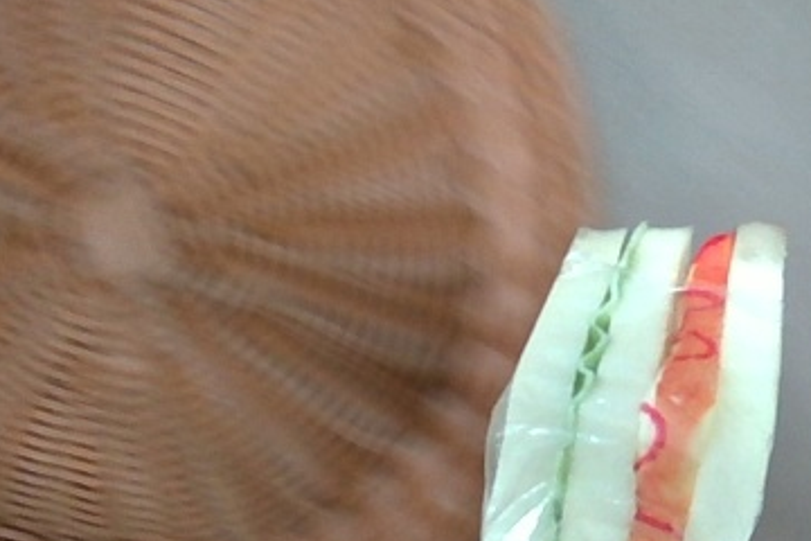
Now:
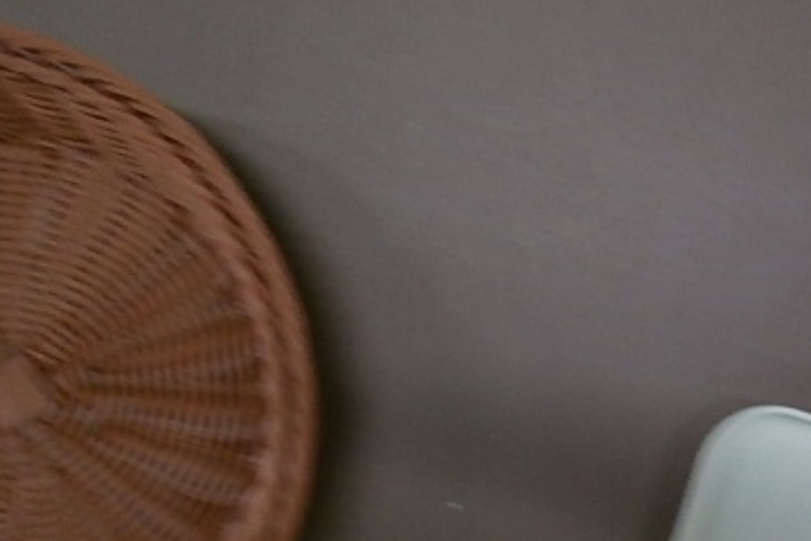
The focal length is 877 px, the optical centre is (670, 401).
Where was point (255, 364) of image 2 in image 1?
[466, 276]
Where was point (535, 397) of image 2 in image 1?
[805, 410]
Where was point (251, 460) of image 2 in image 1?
[424, 403]
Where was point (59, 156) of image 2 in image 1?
out of view
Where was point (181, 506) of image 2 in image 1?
[315, 439]
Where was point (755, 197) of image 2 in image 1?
out of view
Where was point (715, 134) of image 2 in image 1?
out of view
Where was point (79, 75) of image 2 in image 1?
out of view
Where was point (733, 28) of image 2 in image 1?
out of view
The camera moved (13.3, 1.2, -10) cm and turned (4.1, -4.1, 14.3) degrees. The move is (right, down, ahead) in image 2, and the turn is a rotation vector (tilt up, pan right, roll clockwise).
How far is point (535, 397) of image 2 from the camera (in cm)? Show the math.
In image 1: (805, 410)
Lens distortion: small
Without the rotation = (805, 410) rotated by (-4.1, 4.1, -14.3) degrees = (876, 431)
Disparity in x = 876 - 535 = 341 px
Pixels from centre = 876 - 670 = 206 px
Depth = (focal length · move right - pixels from centre · move ahead) / disparity = (877 · 13.3 - 206 · (-10)) / 341 = (11664.1 - (-2060)) / 341 = 13724.1 / 341 = 40.2 cm
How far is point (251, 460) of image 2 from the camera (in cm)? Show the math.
In image 1: (424, 403)
Lens distortion: small
Without the rotation = (424, 403) rotated by (-4.1, 4.1, -14.3) degrees = (505, 517)
Disparity in x = 505 - 251 = 254 px
Pixels from centre = 505 - 670 = -165 px
Depth = (focal length · move right - pixels from centre · move ahead) / disparity = (877 · 13.3 - (-165) · (-10)) / 254 = (11664.1 - 1650) / 254 = 10014.1 / 254 = 39.4 cm
